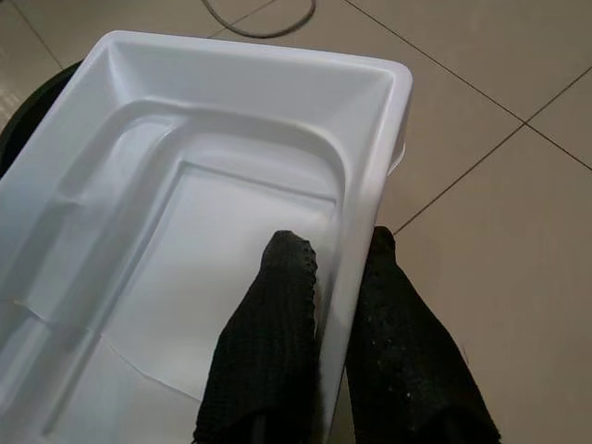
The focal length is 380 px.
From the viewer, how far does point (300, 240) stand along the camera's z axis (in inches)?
3.31

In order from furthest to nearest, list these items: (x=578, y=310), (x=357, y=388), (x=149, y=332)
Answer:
(x=578, y=310) > (x=149, y=332) > (x=357, y=388)

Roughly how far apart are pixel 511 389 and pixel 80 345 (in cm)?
50.8

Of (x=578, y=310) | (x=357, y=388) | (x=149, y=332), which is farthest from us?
(x=578, y=310)

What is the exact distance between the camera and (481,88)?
0.659m

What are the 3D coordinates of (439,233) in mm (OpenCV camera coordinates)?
(212, 21, 551)

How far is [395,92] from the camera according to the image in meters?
0.099

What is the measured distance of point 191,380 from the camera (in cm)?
11.4

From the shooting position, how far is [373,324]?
6.4 centimetres

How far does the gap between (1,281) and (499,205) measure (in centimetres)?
60.1

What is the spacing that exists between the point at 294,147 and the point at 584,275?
1.848ft

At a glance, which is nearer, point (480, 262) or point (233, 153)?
point (233, 153)

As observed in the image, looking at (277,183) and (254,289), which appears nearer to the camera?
(254,289)

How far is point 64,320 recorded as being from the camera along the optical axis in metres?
0.124

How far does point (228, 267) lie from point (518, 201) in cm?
57.0

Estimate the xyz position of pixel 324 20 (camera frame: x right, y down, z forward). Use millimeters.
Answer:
(56, -399, 749)

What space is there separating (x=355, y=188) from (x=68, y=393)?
0.374 feet

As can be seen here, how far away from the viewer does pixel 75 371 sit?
0.404ft

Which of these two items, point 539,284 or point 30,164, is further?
point 539,284

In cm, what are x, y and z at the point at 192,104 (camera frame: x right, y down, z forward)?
(-3.7, -4.2, 13.4)

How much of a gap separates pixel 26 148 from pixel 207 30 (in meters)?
0.733

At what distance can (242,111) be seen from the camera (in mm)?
128

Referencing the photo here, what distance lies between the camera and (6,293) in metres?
0.118
